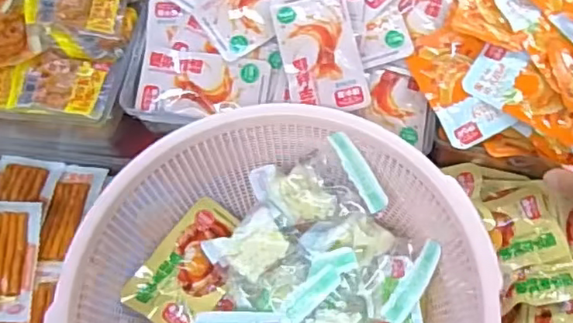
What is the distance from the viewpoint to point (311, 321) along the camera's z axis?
1.602ft

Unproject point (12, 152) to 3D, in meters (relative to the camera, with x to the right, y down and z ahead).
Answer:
(-0.309, -0.010, 0.688)

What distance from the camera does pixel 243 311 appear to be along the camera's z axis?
0.50 meters

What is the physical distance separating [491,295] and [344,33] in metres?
0.28

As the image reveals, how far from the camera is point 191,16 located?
609 mm

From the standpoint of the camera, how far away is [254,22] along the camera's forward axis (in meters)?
0.60

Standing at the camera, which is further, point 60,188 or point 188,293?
point 60,188

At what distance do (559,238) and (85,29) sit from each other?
50.1cm

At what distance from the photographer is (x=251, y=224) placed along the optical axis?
1.741 feet

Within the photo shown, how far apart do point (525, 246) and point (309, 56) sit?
0.27m

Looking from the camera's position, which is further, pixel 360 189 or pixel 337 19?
pixel 337 19

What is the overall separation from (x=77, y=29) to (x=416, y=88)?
343 mm

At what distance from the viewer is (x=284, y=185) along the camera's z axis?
53.1 cm

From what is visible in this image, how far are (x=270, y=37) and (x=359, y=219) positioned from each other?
20.2 centimetres

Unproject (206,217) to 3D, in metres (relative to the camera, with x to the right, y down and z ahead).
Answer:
(-0.072, 0.051, 0.548)

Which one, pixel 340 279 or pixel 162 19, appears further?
pixel 162 19

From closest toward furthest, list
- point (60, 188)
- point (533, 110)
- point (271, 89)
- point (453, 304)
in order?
point (453, 304) < point (533, 110) < point (271, 89) < point (60, 188)

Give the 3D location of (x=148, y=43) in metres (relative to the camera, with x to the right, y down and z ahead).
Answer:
(-0.139, -0.120, 0.608)

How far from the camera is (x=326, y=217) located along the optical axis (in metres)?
0.54

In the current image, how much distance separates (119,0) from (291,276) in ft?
1.13

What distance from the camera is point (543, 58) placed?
53.1 centimetres

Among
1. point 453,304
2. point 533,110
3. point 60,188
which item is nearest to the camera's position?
point 453,304

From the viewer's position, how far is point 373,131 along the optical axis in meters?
0.48
